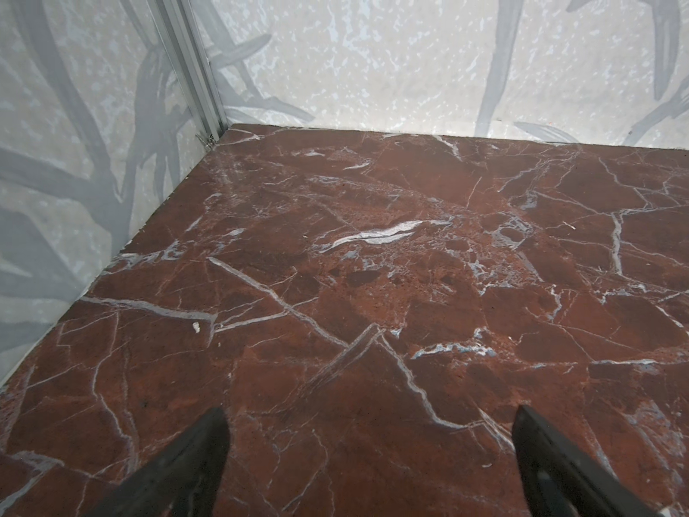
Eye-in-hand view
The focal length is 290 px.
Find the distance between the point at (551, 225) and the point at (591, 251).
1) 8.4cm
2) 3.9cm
2) 3.9cm
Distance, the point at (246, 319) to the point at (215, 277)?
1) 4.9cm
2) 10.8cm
1) 4.9cm
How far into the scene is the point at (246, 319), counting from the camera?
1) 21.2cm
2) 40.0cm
1) 21.2cm
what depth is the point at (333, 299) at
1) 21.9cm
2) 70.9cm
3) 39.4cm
1) 21.9cm
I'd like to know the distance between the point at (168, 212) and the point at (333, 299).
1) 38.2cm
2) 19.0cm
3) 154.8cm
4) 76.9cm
2) 19.0cm
